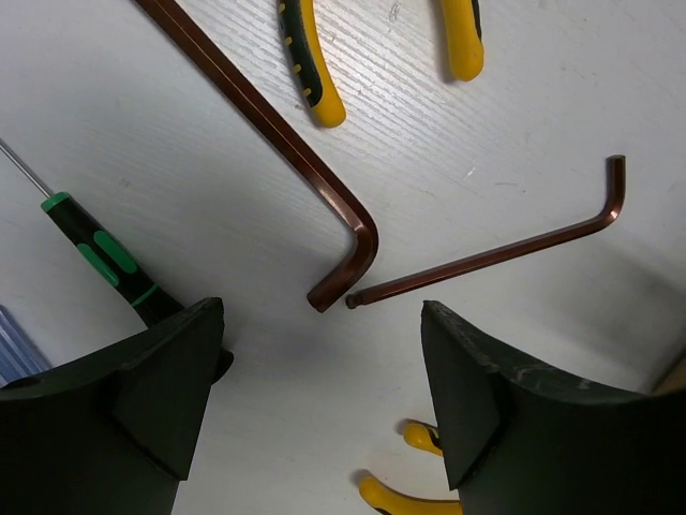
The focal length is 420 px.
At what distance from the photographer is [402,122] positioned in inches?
6.98

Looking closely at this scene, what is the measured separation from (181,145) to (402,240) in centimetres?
10.3

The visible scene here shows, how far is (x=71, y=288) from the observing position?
0.176 meters

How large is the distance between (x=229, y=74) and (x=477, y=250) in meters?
0.135

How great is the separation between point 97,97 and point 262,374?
0.451 ft

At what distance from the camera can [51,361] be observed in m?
0.185

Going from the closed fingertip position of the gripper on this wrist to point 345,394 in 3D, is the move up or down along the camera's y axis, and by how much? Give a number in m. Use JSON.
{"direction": "down", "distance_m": 0.052}

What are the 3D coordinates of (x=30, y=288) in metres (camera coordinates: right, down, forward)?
(-0.126, 0.011, 0.173)

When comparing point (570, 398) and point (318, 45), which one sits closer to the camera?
point (570, 398)

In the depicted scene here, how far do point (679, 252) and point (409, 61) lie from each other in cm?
18.2

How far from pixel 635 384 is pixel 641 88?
0.561 feet

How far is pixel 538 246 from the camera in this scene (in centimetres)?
20.3

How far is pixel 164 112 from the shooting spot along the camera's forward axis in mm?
160

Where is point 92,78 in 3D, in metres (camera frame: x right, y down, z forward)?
(-0.089, -0.067, 0.152)

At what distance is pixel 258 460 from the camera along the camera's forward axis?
222 millimetres

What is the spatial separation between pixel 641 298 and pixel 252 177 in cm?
21.9

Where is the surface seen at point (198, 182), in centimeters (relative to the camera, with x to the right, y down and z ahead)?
(-5.5, -3.2, 17.1)

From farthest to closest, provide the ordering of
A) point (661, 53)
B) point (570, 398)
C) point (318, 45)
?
point (661, 53)
point (318, 45)
point (570, 398)

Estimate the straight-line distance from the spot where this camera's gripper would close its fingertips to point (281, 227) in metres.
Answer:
0.049

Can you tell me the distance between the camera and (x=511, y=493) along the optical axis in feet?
0.247

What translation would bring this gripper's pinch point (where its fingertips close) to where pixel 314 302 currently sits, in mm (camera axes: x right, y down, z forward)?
(-4, 2, 41)

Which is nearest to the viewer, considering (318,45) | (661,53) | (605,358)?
(318,45)

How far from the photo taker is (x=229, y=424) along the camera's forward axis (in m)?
0.211

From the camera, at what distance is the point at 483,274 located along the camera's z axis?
20.8 cm

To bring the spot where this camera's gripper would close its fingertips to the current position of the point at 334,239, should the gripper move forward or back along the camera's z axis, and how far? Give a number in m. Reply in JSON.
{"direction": "forward", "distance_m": 0.039}

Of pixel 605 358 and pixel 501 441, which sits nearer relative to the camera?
pixel 501 441

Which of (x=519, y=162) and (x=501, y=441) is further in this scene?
(x=519, y=162)
